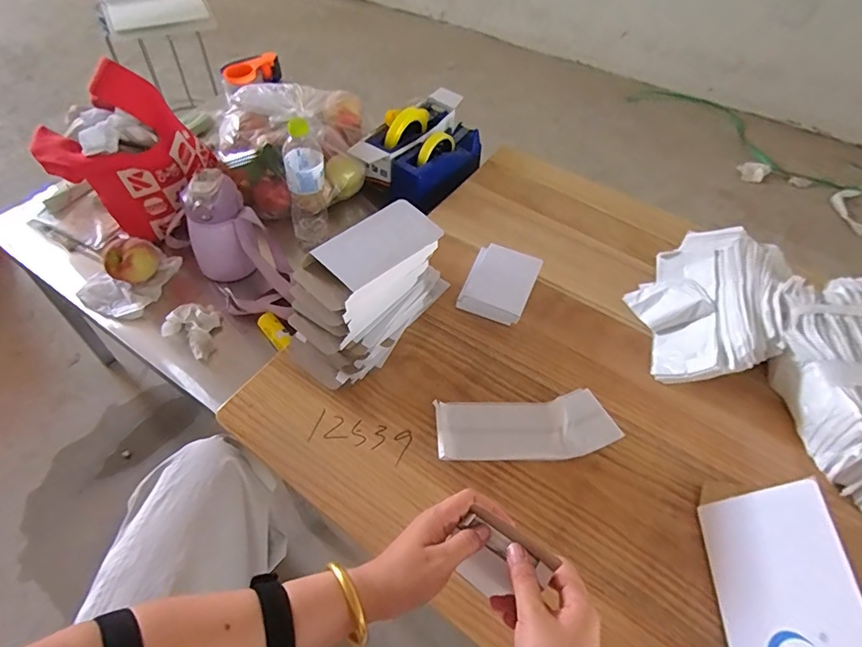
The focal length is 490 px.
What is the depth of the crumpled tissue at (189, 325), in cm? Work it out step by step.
Edges: (165, 316), (215, 350)
Real span ≈ 9.6 cm
Span in the image = sqrt((215 - 165)^2 + (350 - 316)^2) = 60 px
Distance from the camera = focal length * real span / span in the image = 490 * 9.6 / 60 = 78.4 cm
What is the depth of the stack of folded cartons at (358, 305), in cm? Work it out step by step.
Edges: (425, 214), (299, 365)
Real span ≈ 26.8 cm
Span in the image = sqrt((425 - 299)^2 + (365 - 214)^2) = 197 px
Distance from the camera = focal length * real span / span in the image = 490 * 26.8 / 197 = 66.7 cm
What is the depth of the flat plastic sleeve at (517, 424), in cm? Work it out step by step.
Edges: (437, 447), (622, 431)
Real span ≈ 23.6 cm
Span in the image = sqrt((622 - 437)^2 + (447 - 431)^2) = 186 px
Distance from the camera = focal length * real span / span in the image = 490 * 23.6 / 186 = 62.2 cm
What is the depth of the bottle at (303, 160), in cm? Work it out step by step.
Edges: (295, 117), (310, 195)
Real span ≈ 12.9 cm
Span in the image = sqrt((310 - 295)^2 + (195 - 117)^2) = 79 px
Distance from the camera = focal length * real span / span in the image = 490 * 12.9 / 79 = 80.0 cm
